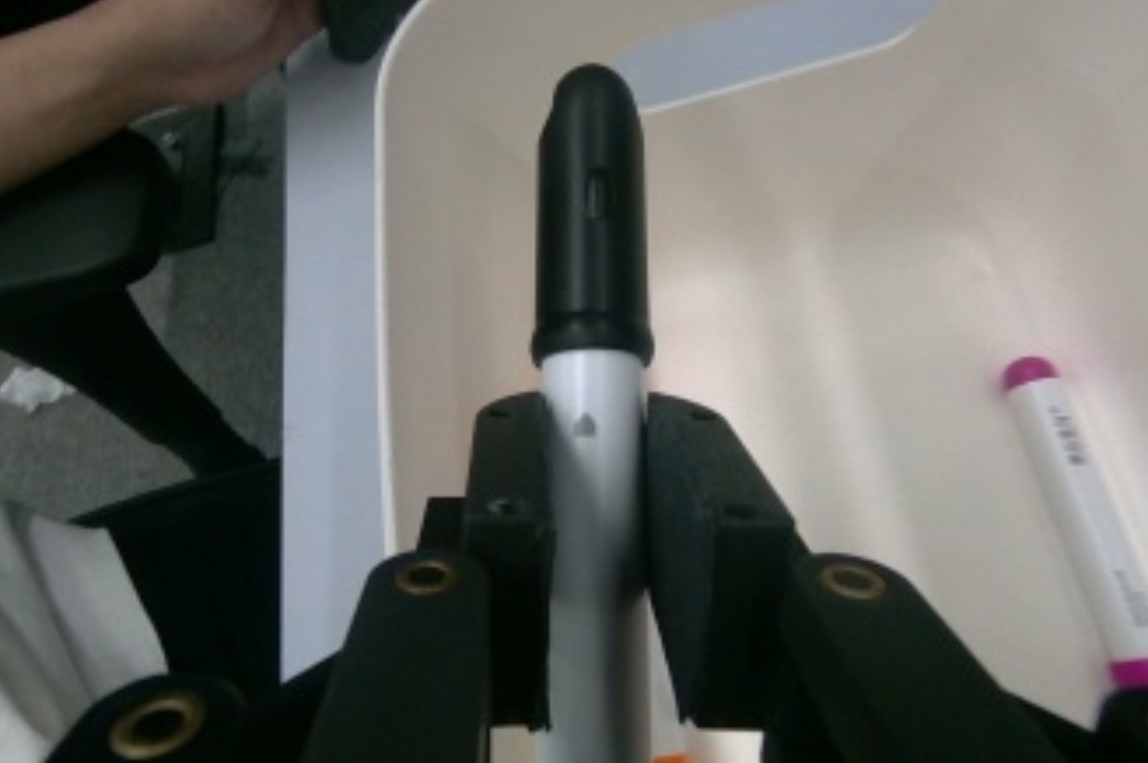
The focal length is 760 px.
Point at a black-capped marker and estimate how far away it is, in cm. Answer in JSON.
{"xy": [589, 243], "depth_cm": 11.0}
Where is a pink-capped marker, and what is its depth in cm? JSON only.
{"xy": [1093, 540], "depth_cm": 20.8}
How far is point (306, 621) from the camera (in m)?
0.283
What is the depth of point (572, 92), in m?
0.125
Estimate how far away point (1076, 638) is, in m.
0.205
